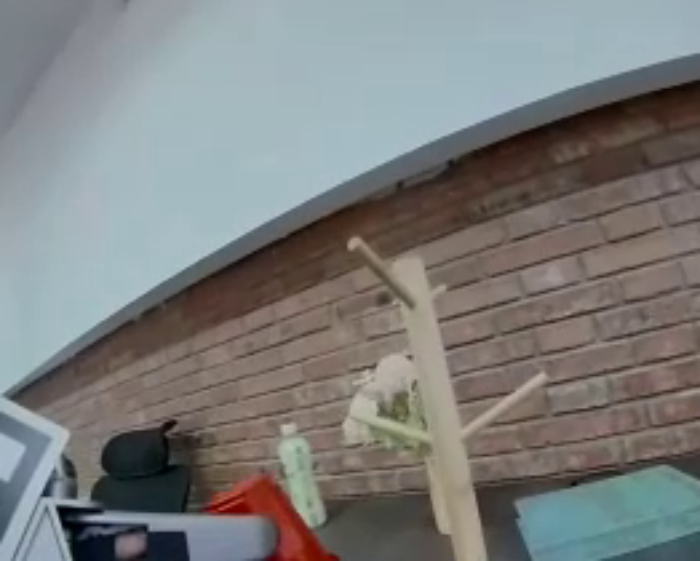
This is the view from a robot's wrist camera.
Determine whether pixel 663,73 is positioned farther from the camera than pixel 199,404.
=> No.
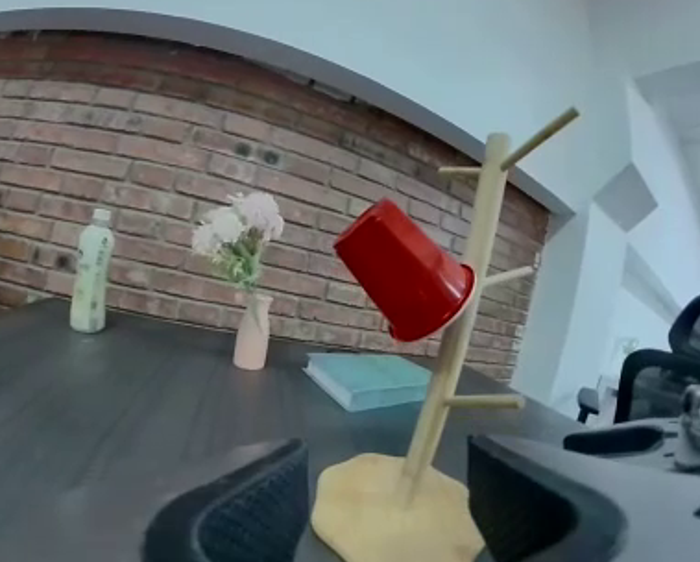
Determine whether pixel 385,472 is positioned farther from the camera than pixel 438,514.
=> Yes.
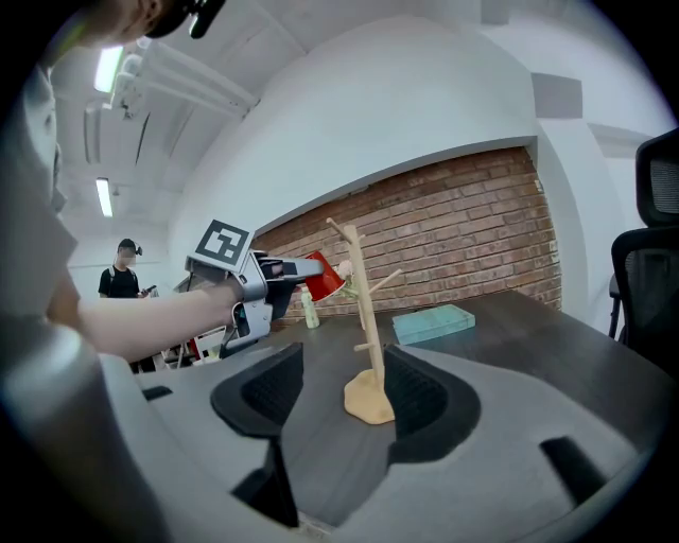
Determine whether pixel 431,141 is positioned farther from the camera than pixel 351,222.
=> No.
